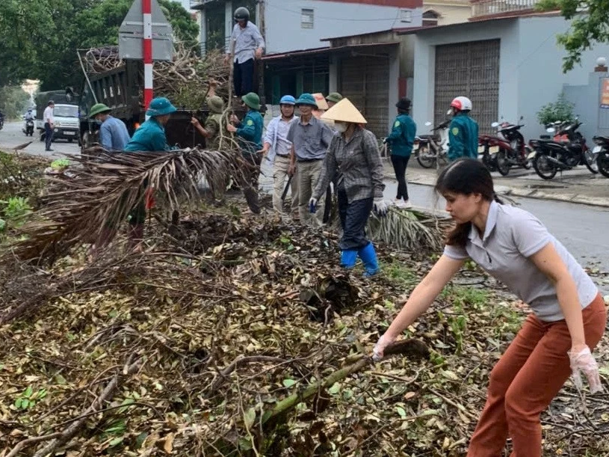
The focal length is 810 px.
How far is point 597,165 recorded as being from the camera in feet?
51.7

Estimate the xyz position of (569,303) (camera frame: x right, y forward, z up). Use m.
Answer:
(1.03, 3.13, -0.29)

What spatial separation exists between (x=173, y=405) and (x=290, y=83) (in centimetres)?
2726

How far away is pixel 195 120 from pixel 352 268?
4279 mm

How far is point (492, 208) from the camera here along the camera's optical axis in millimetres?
3308

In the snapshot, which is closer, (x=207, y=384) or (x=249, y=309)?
(x=207, y=384)

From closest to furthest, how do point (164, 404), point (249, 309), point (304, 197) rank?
point (164, 404)
point (249, 309)
point (304, 197)

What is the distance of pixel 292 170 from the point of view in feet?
32.2

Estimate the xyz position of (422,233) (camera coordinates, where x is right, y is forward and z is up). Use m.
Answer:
(1.17, 8.01, -0.05)

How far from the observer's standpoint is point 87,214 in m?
5.92

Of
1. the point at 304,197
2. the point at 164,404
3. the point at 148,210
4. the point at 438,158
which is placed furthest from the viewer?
the point at 438,158

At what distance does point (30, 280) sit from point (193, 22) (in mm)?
35761

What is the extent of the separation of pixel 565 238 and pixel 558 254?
659 centimetres

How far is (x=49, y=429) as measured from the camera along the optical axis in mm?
3738

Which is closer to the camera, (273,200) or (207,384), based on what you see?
(207,384)

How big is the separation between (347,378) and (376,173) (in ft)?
10.7

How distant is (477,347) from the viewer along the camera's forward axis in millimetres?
5090

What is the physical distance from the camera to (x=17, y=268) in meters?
5.72

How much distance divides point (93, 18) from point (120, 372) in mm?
36561

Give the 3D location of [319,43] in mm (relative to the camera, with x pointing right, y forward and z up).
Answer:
(667, 36034, 8272)

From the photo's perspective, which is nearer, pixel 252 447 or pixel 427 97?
pixel 252 447

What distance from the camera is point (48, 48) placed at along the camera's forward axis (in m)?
39.0

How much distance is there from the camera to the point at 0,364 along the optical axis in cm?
463
